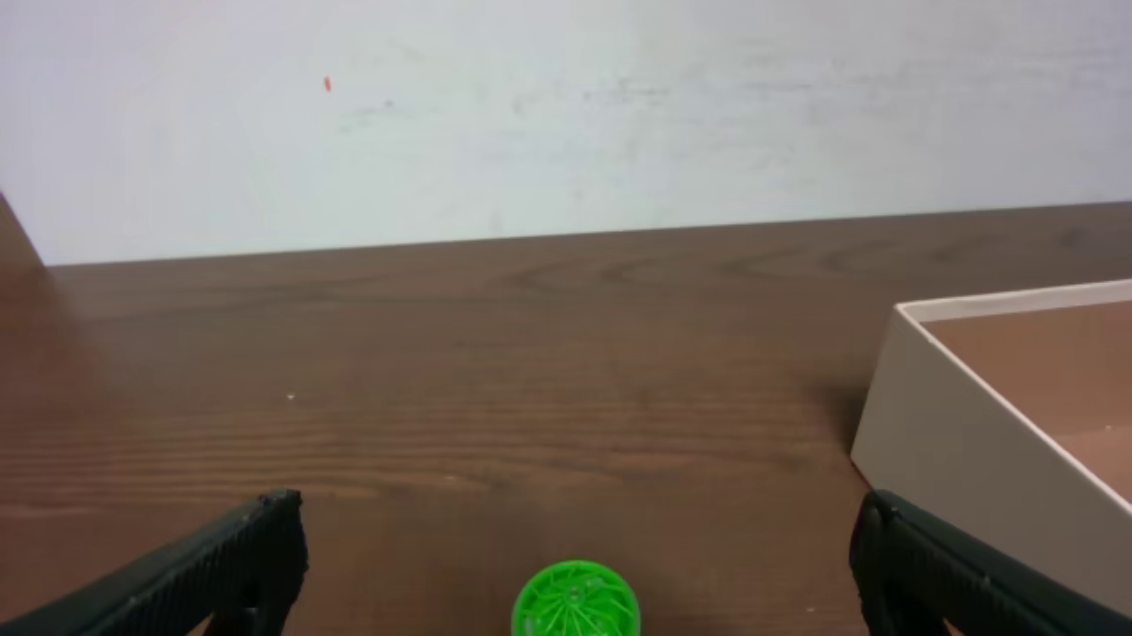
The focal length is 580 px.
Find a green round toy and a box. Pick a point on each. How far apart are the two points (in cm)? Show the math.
Green round toy: pixel (575, 601), depth ≈ 22.7 cm
Box: pixel (993, 440), depth ≈ 21.6 cm
Difference in the image plane ≈ 17.2 cm
Depth difference = 22.7 − 21.6 = 1.1 cm
Distance = √(difference in the image plane² + depth difference²) = √(17.2² + 1.1²) = 17.2 cm
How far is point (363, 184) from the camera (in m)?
0.582
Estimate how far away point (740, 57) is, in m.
0.532
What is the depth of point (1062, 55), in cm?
54.4
